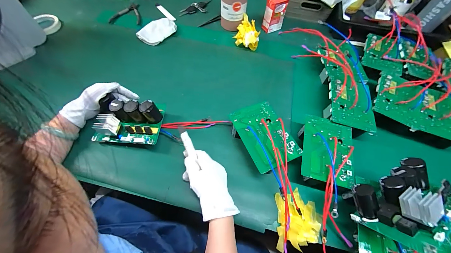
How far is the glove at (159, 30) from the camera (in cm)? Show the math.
Endpoints: (143, 42), (172, 20)
Real size: about 12.7 cm
Size in the image = sqrt((172 - 143)^2 + (42 - 20)^2) = 36 px
Focal length: about 190 px
Distance = focal length * real size / size in the image = 190 * 12.7 / 36 = 67.0 cm
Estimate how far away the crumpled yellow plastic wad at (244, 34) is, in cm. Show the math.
Endpoints: (247, 15), (235, 44)
Real size: about 10.7 cm
Size in the image = sqrt((247 - 235)^2 + (44 - 15)^2) = 31 px
Distance = focal length * real size / size in the image = 190 * 10.7 / 31 = 65.6 cm
